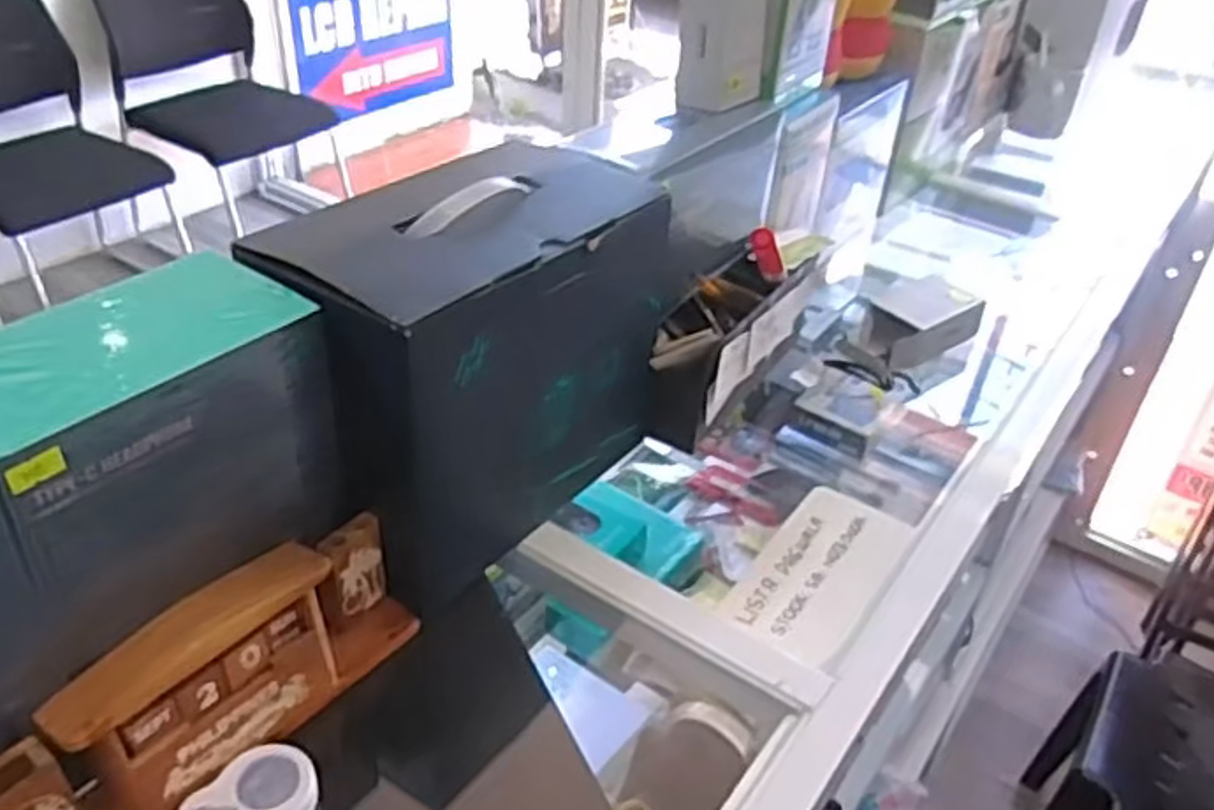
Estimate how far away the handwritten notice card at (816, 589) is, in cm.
66.1
